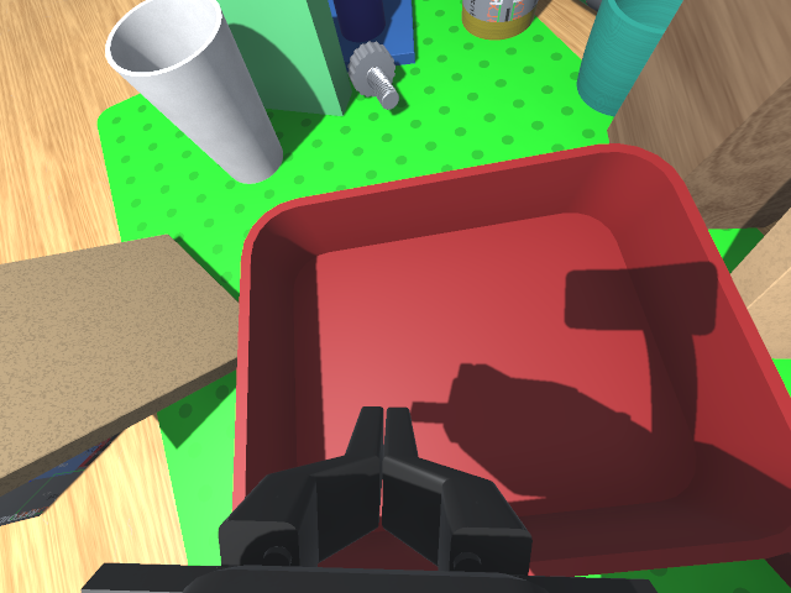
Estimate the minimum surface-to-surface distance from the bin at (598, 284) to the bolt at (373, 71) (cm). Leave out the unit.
11
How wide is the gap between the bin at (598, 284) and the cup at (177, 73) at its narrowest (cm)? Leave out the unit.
8
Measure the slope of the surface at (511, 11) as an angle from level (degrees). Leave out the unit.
90
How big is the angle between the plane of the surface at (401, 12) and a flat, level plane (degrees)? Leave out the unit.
0
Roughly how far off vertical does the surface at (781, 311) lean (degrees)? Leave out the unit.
22
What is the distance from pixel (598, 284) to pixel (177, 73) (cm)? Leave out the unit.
28
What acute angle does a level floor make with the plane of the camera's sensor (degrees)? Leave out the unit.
20
